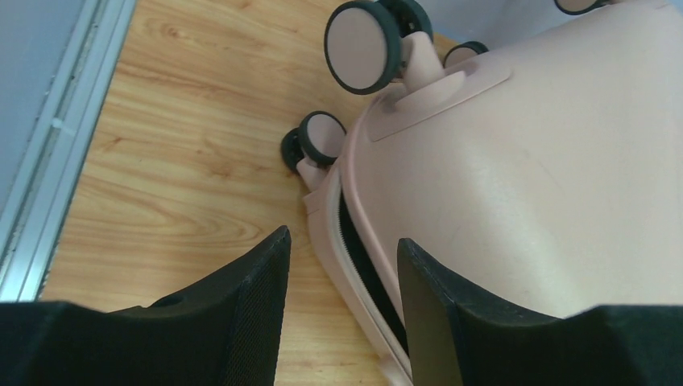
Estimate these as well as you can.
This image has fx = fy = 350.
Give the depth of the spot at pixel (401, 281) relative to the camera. Looking through the camera, the spot at pixel (401, 281) is about 138 millimetres away.
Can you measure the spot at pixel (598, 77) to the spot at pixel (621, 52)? Taking depth into account, the spot at pixel (598, 77) and the spot at pixel (621, 52) are 47 millimetres apart.
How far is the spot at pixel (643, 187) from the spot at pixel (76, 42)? The distance from the spot at pixel (643, 187) to the spot at pixel (76, 42) is 478 millimetres.
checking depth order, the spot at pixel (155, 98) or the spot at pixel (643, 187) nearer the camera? Between the spot at pixel (155, 98) and the spot at pixel (643, 187), the lens is nearest to the spot at pixel (643, 187).
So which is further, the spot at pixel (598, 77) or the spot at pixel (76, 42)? Of the spot at pixel (598, 77) and the spot at pixel (76, 42), the one with the larger depth is the spot at pixel (76, 42).
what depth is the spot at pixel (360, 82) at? The scene depth at the spot at pixel (360, 82) is 218 millimetres.
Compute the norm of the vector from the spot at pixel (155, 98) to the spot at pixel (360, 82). The Euclidean distance from the spot at pixel (155, 98) to the spot at pixel (360, 82) measures 218 millimetres.
